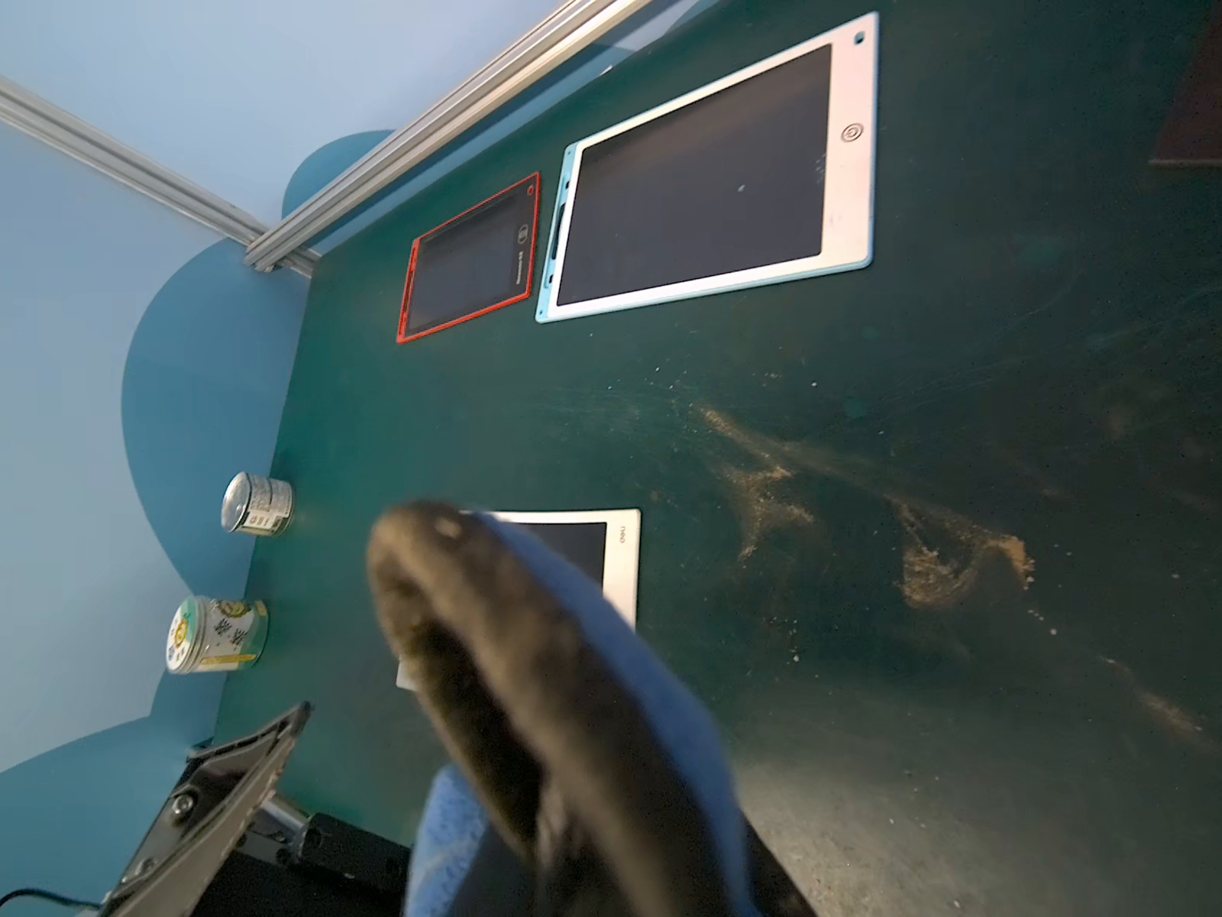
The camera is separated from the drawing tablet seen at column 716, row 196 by 0.41 m.
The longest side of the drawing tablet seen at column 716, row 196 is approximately 0.28 m.
